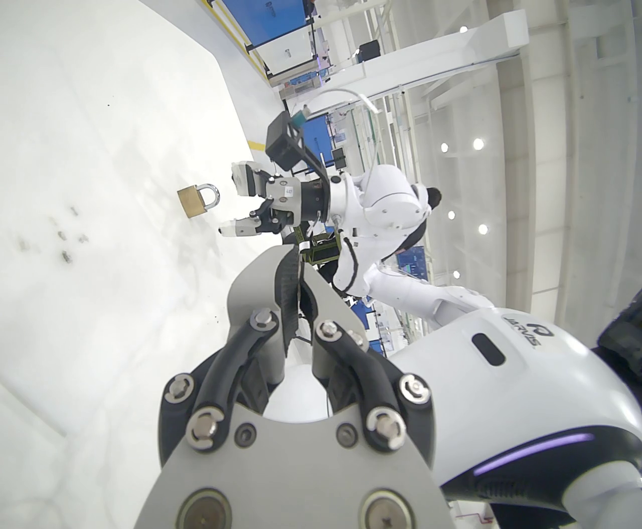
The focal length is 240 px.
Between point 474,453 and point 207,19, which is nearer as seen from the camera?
point 474,453

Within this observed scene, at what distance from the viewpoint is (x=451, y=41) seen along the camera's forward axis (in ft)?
10.094

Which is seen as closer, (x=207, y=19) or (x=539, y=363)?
(x=539, y=363)

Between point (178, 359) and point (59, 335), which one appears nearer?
point (59, 335)

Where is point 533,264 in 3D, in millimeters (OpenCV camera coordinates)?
(3595, -39, 3568)

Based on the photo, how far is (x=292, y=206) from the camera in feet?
1.083

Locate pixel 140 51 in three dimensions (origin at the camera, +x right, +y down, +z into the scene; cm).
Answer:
(-25.2, -33.2, 33.8)

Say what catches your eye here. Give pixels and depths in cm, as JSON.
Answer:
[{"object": "padlock", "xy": [193, 200], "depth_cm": 37.1}]

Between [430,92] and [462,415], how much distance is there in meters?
5.957

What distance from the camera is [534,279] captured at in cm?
368.3

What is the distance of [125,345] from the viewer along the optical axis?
0.230 meters

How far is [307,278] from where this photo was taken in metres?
0.120

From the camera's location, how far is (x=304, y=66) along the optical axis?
14.750ft

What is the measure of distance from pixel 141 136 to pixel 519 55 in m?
4.652

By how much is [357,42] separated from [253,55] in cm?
224.9

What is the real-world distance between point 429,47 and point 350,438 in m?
4.849

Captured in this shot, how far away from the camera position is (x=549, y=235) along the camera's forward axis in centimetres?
324.4

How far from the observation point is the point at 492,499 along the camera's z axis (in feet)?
0.958
